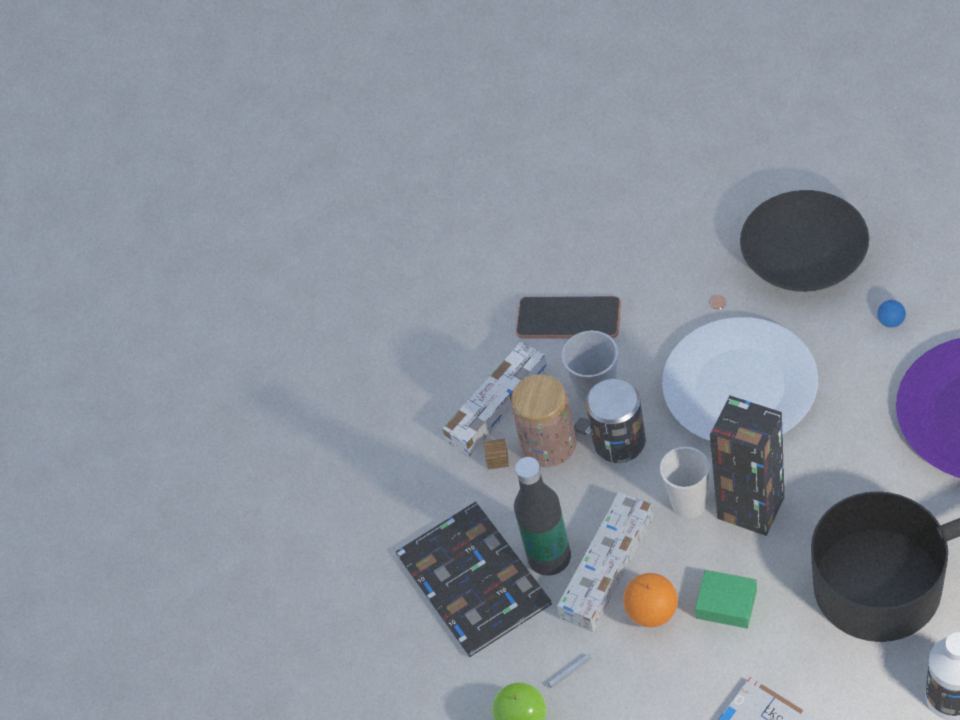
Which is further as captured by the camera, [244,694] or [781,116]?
[781,116]

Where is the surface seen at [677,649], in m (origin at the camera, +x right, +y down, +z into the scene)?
(0.256, 0.376, 2.390)

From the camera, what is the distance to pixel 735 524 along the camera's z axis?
2478mm

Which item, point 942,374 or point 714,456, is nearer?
point 714,456

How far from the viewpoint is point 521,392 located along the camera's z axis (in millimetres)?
2504

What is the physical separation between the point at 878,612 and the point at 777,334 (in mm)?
498

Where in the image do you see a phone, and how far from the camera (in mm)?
(567,316), 2713 mm

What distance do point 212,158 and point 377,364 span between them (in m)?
0.529

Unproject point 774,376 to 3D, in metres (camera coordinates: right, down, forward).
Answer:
(0.417, 0.023, 2.603)

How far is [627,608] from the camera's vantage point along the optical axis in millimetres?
2385

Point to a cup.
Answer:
(686, 480)

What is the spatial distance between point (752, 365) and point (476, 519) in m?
0.454

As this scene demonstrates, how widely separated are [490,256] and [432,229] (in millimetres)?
111

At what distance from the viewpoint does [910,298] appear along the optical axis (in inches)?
104.31

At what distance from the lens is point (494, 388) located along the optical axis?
262.5 cm

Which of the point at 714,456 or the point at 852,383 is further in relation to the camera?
the point at 852,383

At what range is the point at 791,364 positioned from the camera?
2604mm

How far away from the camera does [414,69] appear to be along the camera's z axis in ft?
10.048

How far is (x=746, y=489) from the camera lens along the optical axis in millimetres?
2387
